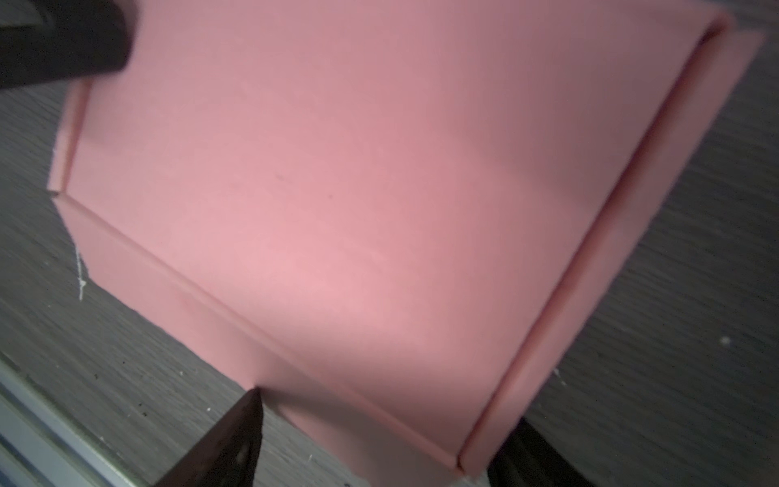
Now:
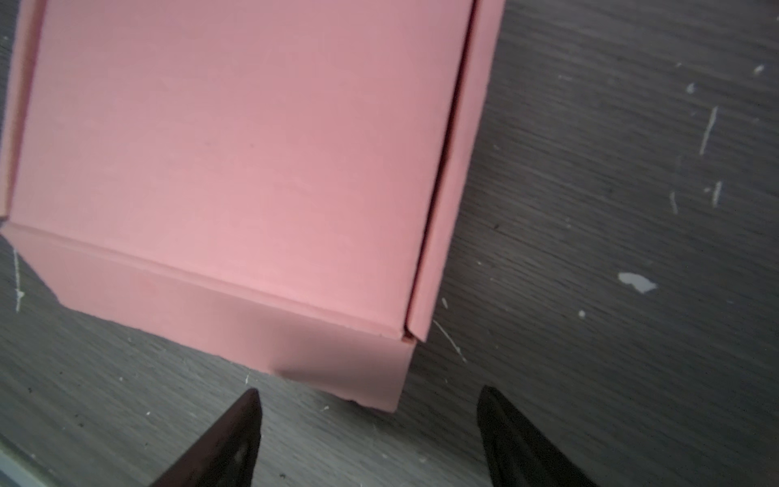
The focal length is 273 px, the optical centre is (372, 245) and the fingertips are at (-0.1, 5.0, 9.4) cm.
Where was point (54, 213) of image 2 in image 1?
[109, 201]
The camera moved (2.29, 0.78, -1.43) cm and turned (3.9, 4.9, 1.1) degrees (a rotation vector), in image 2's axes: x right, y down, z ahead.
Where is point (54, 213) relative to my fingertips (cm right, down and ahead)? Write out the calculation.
In image 1: (109, 201)
Lens distortion: small
Corrected for the turn = (109, 201) rotated by (-3.9, -4.9, -1.1) degrees = (62, 222)
Shift in y = 222 - 213 = 9 px, too small to triangulate
Depth: about 9.0 cm
Right of the camera = (x - centre x) * depth / focal length = (54 - 372) * 9.0 / 273 = -10.5 cm
Down from the camera = (y - centre y) * depth / focal length = (213 - 245) * 9.0 / 273 = -1.1 cm
Offset = (right, down, depth) - fingertips = (-10.5, -1.1, 9.0) - (-0.1, 5.0, 9.4) = (-10.4, -6.1, -0.4) cm
Between the fingers? no
